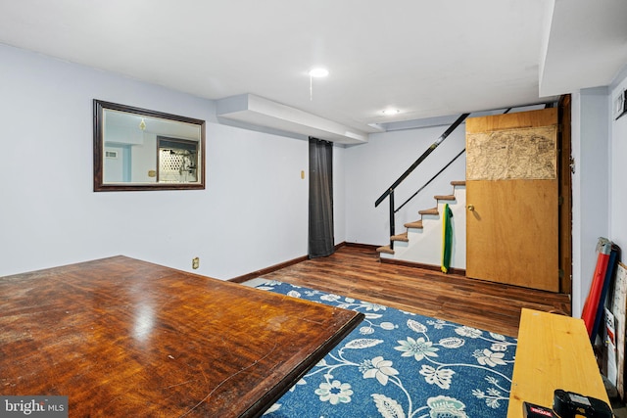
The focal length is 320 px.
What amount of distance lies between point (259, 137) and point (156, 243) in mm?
1890

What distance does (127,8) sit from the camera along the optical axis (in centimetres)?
171

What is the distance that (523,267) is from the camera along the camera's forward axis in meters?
3.77

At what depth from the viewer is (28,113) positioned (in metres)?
2.26

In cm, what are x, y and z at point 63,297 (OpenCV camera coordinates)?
(-95, 34, 122)

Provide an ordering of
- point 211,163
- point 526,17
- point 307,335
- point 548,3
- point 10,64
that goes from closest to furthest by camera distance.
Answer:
point 307,335, point 548,3, point 526,17, point 10,64, point 211,163

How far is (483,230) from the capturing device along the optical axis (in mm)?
3984

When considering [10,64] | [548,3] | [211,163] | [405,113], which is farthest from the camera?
[405,113]

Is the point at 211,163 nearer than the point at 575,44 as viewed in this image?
No

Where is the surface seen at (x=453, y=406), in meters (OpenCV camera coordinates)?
(0.76, 1.08, 1.74)

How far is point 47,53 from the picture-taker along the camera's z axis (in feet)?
7.54

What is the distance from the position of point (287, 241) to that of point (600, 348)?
3.58m

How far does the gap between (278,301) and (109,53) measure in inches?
89.5

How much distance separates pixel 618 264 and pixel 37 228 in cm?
383

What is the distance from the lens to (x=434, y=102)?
3727 millimetres

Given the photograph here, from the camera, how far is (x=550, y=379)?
1218mm

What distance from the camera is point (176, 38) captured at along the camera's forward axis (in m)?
2.08

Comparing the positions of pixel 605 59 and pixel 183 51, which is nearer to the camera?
pixel 605 59

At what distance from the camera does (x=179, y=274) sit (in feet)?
4.94

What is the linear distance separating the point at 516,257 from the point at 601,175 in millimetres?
1850

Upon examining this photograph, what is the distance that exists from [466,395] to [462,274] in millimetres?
2678

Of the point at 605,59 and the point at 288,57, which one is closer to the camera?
the point at 605,59

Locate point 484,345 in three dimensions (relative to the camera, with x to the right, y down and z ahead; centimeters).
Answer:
(128, 102, 240)
